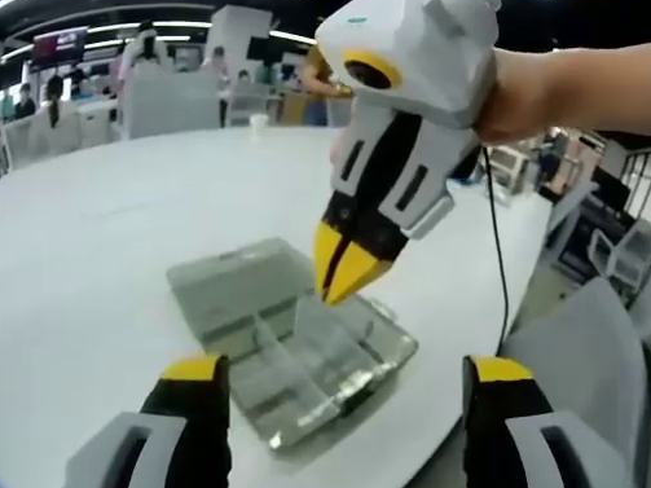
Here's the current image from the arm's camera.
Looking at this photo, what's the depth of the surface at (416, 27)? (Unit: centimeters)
7.4 centimeters

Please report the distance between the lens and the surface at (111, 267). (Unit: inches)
11.7 inches

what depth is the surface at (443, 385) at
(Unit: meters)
0.247 meters

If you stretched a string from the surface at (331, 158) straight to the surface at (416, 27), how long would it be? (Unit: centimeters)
10.9 centimeters

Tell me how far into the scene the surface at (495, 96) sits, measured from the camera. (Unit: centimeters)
11.8 centimeters

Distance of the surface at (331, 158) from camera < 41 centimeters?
Yes

